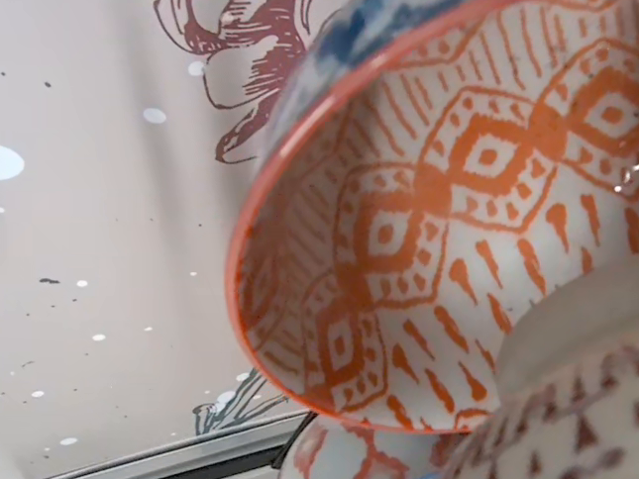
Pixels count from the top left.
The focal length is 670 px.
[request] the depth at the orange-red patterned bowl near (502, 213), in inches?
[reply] Around 6.7 in
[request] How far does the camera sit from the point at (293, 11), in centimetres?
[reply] Around 36.6 cm
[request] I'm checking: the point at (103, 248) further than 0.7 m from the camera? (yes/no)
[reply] No
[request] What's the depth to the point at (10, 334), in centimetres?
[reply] Around 51.6 cm
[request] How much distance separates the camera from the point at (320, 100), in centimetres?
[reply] Around 9.1 cm
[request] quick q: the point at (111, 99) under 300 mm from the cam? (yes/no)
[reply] No
